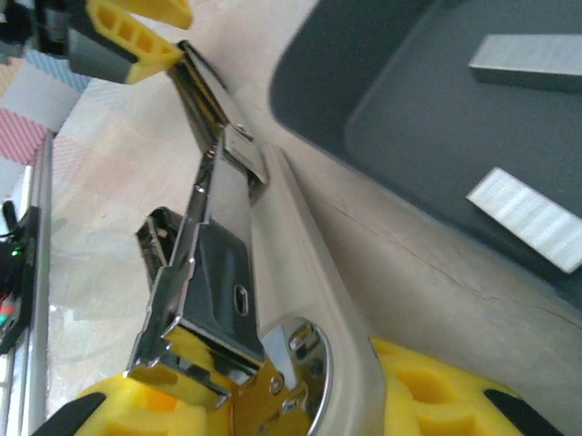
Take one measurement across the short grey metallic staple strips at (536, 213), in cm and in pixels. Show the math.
Actual size ≈ 1.2 cm
Endpoints: (518, 237), (548, 198)
Size in pixels = √((548 - 518)² + (237 - 198)²) = 49 px
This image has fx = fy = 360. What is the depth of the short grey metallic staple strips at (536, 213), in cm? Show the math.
Depth = focal length × actual size / size in pixels = 360 × 1.2 / 49 = 8.8 cm
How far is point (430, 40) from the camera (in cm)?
14.1
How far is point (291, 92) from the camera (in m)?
0.14
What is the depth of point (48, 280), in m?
0.35
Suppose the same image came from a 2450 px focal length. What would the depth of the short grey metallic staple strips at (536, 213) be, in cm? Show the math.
Depth = focal length × actual size / size in pixels = 2450 × 1.2 / 49 = 60.0 cm
